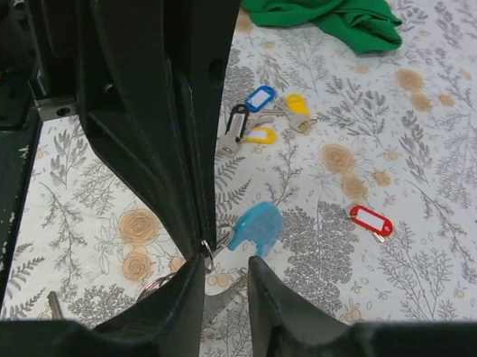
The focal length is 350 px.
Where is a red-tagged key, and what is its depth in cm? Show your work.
Location: (370, 220)
Edge pixels: (349, 209), (392, 232)
Apparent span = sqrt((392 - 349)**2 + (232 - 209)**2) = 49 px
Real span ~ 5.1 cm
Depth = focal length * real span / apparent span = 350 * 5.1 / 49 = 36.4 cm
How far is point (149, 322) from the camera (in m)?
0.079
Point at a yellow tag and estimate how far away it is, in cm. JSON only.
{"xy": [295, 101], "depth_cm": 43.4}
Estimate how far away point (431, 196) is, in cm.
40.1
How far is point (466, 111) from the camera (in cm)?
46.3
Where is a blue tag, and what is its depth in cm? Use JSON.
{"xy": [263, 95], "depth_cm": 43.4}
